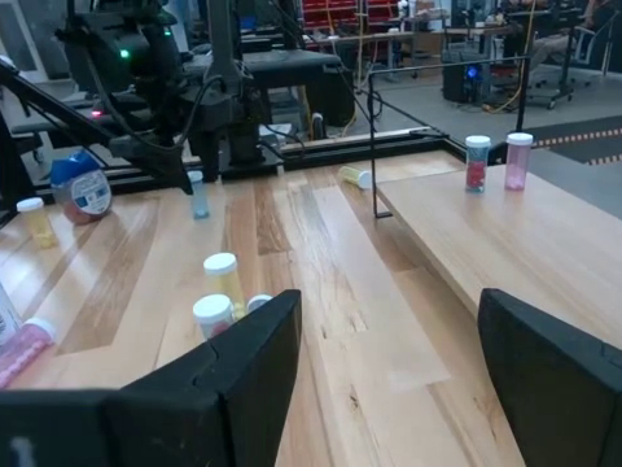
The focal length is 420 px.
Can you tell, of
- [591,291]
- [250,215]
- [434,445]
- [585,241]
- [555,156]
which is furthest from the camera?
[555,156]

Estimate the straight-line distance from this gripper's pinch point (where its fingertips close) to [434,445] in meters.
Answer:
0.189

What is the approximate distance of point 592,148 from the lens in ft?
10.536

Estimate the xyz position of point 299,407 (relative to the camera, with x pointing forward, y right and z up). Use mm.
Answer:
(290, -7, -121)

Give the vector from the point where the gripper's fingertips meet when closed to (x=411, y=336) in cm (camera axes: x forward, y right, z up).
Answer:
(23.1, 6.2, -6.6)

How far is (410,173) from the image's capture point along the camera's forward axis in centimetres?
68.5

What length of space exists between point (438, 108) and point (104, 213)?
14.921ft

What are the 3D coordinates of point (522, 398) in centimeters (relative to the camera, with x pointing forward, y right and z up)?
(7.8, 4.2, -3.3)

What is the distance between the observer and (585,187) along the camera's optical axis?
8.362 ft

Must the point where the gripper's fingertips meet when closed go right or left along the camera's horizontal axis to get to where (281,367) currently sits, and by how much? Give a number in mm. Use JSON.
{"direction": "left", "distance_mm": 28}

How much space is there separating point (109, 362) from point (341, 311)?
0.646ft

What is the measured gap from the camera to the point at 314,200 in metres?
0.624

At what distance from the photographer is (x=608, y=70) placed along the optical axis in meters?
4.699

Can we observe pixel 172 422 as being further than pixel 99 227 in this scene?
No

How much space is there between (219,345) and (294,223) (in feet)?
1.604

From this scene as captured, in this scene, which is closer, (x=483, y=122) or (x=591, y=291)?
(x=591, y=291)

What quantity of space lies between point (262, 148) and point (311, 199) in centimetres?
19.7

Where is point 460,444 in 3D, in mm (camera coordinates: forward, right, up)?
(246, 92, -130)

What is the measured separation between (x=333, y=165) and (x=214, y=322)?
1.687ft

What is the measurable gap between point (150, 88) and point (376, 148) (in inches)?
16.01

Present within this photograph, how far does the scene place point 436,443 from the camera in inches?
9.83

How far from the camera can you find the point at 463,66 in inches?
176.46

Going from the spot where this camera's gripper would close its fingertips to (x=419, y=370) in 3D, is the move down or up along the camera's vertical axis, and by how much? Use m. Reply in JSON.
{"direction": "down", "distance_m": 0.083}

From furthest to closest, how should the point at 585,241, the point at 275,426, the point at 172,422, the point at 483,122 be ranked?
the point at 483,122 > the point at 585,241 > the point at 275,426 > the point at 172,422

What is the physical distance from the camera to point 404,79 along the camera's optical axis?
17.911 feet

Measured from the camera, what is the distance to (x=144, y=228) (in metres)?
0.599

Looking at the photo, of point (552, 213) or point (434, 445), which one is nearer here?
point (434, 445)
